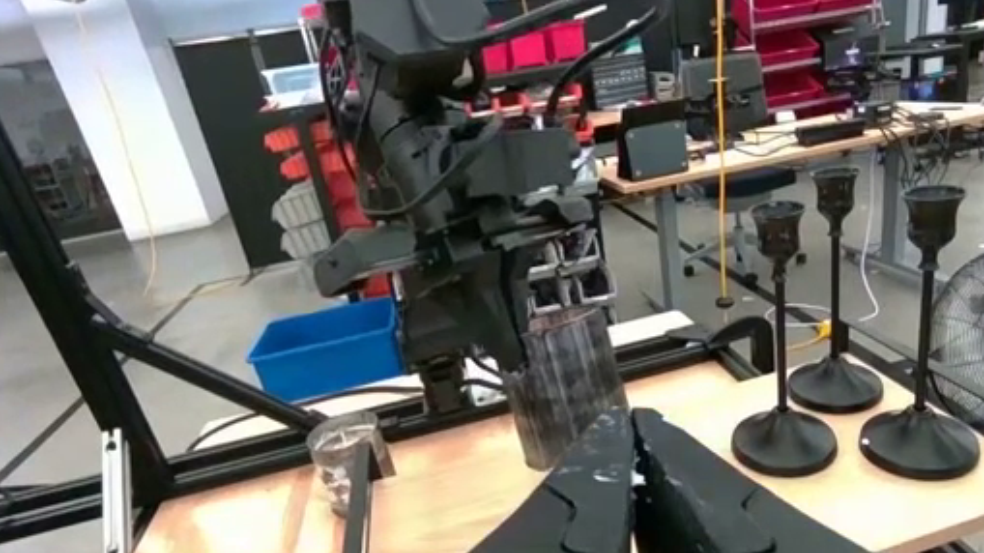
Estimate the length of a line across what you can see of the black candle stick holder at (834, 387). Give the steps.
Actual span ≈ 17.3 cm
Edges: (836, 167), (836, 412)
Apparent span = 412 - 167 = 245 px
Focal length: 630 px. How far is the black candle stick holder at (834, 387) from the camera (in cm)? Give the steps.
Distance = focal length × actual span / apparent span = 630 × 17.3 / 245 = 44.5 cm
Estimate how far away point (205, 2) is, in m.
4.63
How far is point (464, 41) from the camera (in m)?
0.30
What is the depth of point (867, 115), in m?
2.69
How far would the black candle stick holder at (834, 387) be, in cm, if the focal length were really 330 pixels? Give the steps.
Distance = focal length × actual span / apparent span = 330 × 17.3 / 245 = 23.3 cm
